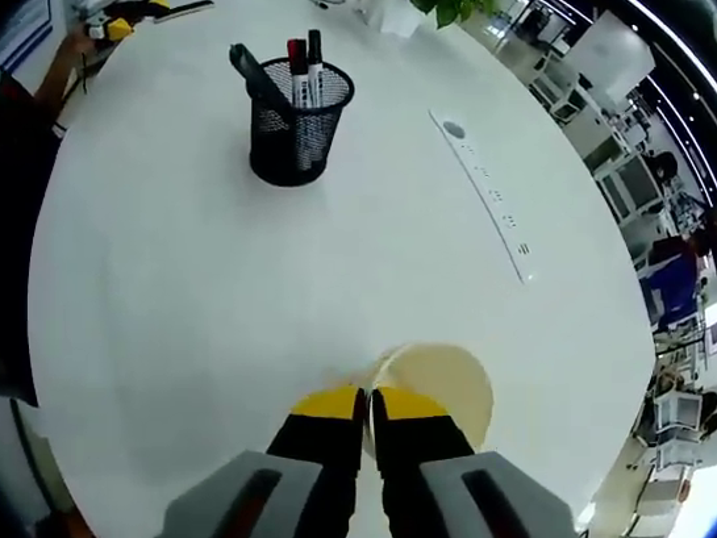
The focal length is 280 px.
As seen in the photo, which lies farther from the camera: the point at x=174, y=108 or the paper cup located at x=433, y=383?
The point at x=174, y=108.
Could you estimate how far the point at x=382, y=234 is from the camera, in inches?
Approx. 10.5 inches.
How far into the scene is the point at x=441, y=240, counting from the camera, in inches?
Approx. 11.3 inches.
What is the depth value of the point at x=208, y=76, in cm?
Approx. 28.4 centimetres.
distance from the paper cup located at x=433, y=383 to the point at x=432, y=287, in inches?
Approx. 5.3 inches.
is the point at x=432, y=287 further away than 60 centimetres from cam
No.
